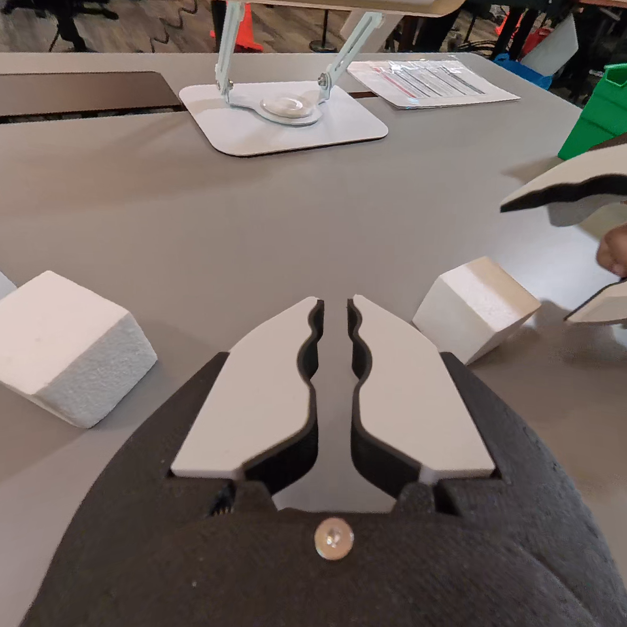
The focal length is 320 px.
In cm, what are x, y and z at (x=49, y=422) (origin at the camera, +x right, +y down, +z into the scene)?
(-13.2, 5.5, 17.2)

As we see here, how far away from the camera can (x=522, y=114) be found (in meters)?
0.52

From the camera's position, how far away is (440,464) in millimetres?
62

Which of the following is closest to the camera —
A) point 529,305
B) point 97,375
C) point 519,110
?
point 97,375

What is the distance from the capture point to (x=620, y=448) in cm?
18.4

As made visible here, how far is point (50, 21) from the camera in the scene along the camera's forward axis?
2.43 metres

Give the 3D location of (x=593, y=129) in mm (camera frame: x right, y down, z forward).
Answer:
(361, -237, 386)

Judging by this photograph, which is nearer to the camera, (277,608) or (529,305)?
(277,608)

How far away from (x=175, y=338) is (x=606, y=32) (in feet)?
12.34

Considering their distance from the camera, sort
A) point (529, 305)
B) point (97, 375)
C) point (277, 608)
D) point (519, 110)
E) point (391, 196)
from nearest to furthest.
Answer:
point (277, 608), point (97, 375), point (529, 305), point (391, 196), point (519, 110)

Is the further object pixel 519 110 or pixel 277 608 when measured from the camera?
pixel 519 110

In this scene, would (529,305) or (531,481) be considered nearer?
(531,481)

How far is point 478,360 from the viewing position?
0.708ft

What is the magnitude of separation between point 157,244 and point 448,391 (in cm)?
24.5

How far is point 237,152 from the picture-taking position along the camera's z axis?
13.42 inches

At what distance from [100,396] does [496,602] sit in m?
0.18

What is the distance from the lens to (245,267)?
25.0cm

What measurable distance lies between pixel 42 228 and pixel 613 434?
0.42m

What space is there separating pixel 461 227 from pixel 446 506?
1.003ft

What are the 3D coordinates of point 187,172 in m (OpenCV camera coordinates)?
(-0.116, -0.132, 0.315)

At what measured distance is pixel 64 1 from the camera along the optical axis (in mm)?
1434

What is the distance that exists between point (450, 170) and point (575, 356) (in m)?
0.26

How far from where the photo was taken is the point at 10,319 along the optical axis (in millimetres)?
150
